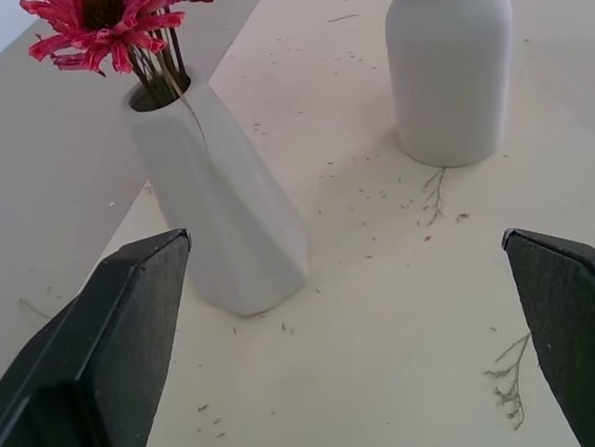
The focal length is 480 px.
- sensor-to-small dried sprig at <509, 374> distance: 23.9 cm
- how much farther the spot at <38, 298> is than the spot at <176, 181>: 12.8 cm
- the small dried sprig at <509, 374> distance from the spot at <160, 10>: 23.3 cm
